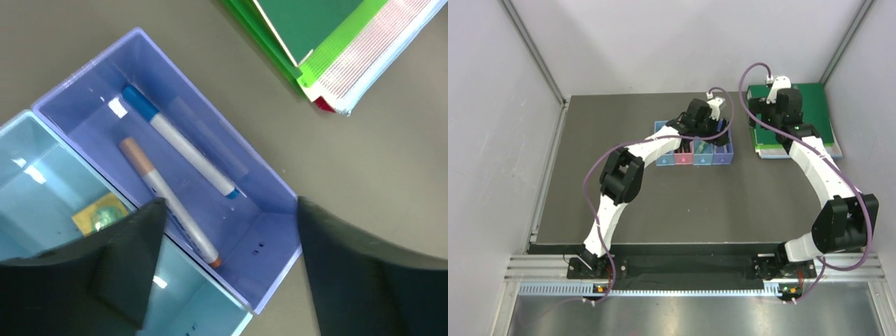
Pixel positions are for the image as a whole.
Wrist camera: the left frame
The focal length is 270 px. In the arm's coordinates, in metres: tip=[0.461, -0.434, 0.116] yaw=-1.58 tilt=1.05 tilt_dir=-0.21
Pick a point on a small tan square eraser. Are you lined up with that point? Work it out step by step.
Small tan square eraser: pixel (101, 214)
Spot straight below the gripper: (197, 204)
Error right in the image ≈ -0.071 m
Error up in the image ≈ -0.008 m
Image right, in the arm's axes = (cos(yaw), sin(yaw)) = (cos(-1.58), sin(-1.58)) = (-0.009, -1.000)
Image up, in the arm's axes = (-sin(yaw), cos(yaw)) = (1.000, -0.009)
Move = error right * image right + error up * image up = -0.071 * (-0.009, -1.000) + (-0.008) * (1.000, -0.009) = (-0.007, 0.071) m
Target = tip + move = (0.461, -0.434) + (-0.007, 0.071) = (0.454, -0.363) m
Length of the move = sqrt((-0.007)^2 + 0.071^2) = 0.071 m
Lined up (within 0.02 m)? 0.071 >= 0.02, so no
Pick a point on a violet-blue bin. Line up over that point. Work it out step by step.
Violet-blue bin: pixel (91, 77)
Spot straight below the gripper: (197, 204)
Error right in the image ≈ -0.077 m
Error up in the image ≈ 0.071 m
Image right, in the arm's axes = (cos(yaw), sin(yaw)) = (cos(-1.58), sin(-1.58)) = (-0.009, -1.000)
Image up, in the arm's axes = (-sin(yaw), cos(yaw)) = (1.000, -0.009)
Move = error right * image right + error up * image up = -0.077 * (-0.009, -1.000) + 0.071 * (1.000, -0.009) = (0.072, 0.076) m
Target = tip + move = (0.461, -0.434) + (0.072, 0.076) = (0.533, -0.358) m
Length of the move = sqrt(0.072^2 + 0.076^2) = 0.105 m
Lined up already (within 0.02 m)? 0.105 >= 0.02, so no
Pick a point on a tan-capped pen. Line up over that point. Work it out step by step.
Tan-capped pen: pixel (177, 209)
Spot straight below the gripper: (197, 204)
Error right in the image ≈ -0.017 m
Error up in the image ≈ -0.004 m
Image right, in the arm's axes = (cos(yaw), sin(yaw)) = (cos(-1.58), sin(-1.58)) = (-0.009, -1.000)
Image up, in the arm's axes = (-sin(yaw), cos(yaw)) = (1.000, -0.009)
Move = error right * image right + error up * image up = -0.017 * (-0.009, -1.000) + (-0.004) * (1.000, -0.009) = (-0.004, 0.017) m
Target = tip + move = (0.461, -0.434) + (-0.004, 0.017) = (0.457, -0.417) m
Length of the move = sqrt((-0.004)^2 + 0.017^2) = 0.017 m
Lined up already (within 0.02 m)? 0.017 < 0.02, so yes
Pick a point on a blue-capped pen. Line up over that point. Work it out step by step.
Blue-capped pen: pixel (183, 152)
Spot straight below the gripper: (197, 204)
Error right in the image ≈ -0.013 m
Error up in the image ≈ 0.043 m
Image right, in the arm's axes = (cos(yaw), sin(yaw)) = (cos(-1.58), sin(-1.58)) = (-0.009, -1.000)
Image up, in the arm's axes = (-sin(yaw), cos(yaw)) = (1.000, -0.009)
Move = error right * image right + error up * image up = -0.013 * (-0.009, -1.000) + 0.043 * (1.000, -0.009) = (0.043, 0.013) m
Target = tip + move = (0.461, -0.434) + (0.043, 0.013) = (0.504, -0.421) m
Length of the move = sqrt(0.043^2 + 0.013^2) = 0.045 m
Lined up already (within 0.02 m)? 0.045 >= 0.02, so no
